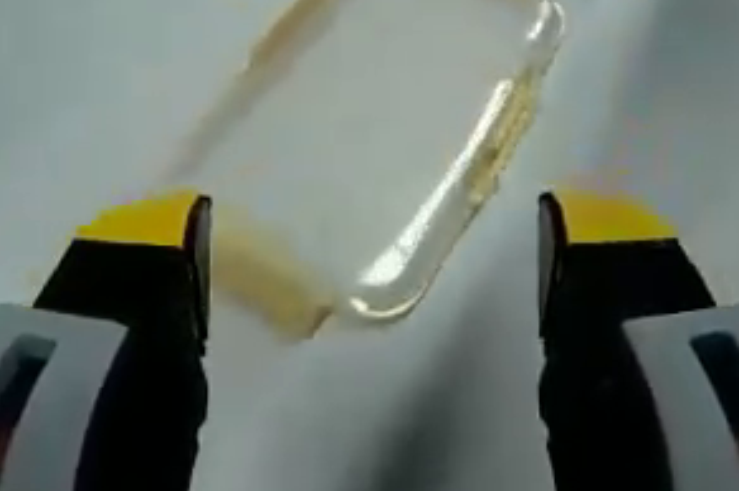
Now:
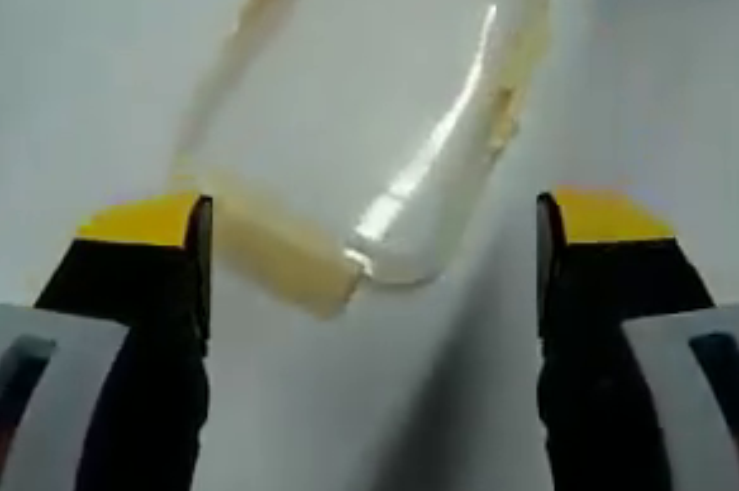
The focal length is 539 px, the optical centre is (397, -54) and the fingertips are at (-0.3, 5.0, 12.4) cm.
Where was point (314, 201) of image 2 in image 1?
[308, 239]
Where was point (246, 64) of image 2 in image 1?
[253, 101]
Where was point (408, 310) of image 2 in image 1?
[380, 342]
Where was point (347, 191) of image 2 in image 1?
[344, 233]
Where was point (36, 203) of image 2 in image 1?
[42, 203]
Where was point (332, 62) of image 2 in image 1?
[338, 109]
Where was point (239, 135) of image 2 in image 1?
[238, 168]
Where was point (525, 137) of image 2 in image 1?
[505, 195]
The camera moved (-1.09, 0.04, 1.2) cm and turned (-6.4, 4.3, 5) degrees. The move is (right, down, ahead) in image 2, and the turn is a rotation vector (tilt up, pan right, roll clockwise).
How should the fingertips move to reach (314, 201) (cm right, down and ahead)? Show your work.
In image 1: (308, 239)
Lens distortion: too large to triangulate
Depth by eye ≈ 17.2 cm
Right of the camera ≈ -2.9 cm
Down from the camera ≈ 8.9 cm
From the fingertips = (right, down, depth) − fingertips = (-2.9, 8.9, 17.2) − (-0.3, 5.0, 12.4) = (-2.6, 3.9, 4.8) cm
Would the fingertips close on that exact spot? no
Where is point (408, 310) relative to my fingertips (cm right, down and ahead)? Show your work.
In image 1: (380, 342)
Lens distortion: too large to triangulate
Depth by eye ≈ 14.9 cm
Right of the camera ≈ 0.4 cm
Down from the camera ≈ 12.1 cm
From the fingertips = (right, down, depth) − fingertips = (0.4, 12.1, 14.9) − (-0.3, 5.0, 12.4) = (0.7, 7.1, 2.5) cm
Would the fingertips close on that exact spot? no
